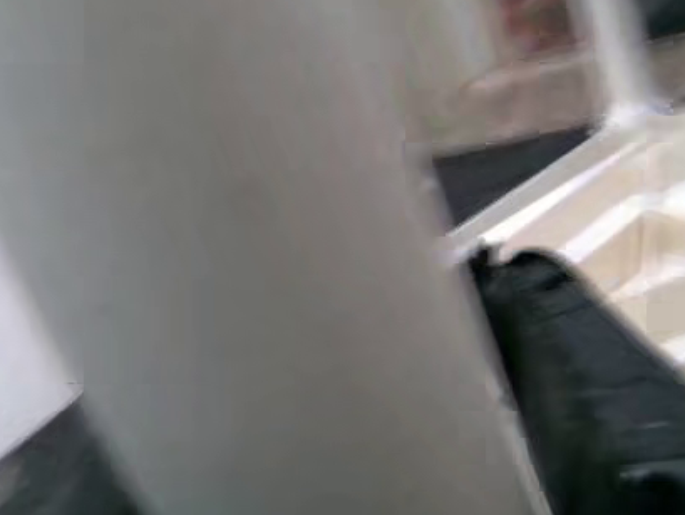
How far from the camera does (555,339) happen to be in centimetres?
7.1

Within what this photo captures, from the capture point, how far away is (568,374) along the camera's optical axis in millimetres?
66

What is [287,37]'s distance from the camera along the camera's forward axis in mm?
63

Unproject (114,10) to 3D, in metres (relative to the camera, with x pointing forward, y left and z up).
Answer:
(0.057, 0.020, 0.021)

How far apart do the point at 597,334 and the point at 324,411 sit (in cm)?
3.3

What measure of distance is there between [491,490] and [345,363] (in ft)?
0.062

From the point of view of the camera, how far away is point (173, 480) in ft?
0.184

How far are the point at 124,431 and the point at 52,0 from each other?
0.121 feet

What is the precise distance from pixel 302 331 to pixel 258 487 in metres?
0.013

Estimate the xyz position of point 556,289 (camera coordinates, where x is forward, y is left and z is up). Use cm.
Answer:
(8.1, -2.5, -0.4)

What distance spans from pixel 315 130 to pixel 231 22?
0.012m

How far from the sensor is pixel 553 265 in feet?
0.284

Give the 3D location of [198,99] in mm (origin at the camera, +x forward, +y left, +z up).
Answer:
(60, 13, 14)

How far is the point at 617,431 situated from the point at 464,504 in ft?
0.047

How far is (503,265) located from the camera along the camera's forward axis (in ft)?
0.287

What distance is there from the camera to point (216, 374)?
2.14 inches

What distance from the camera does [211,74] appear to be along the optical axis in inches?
2.36

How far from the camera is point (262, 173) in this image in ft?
0.196
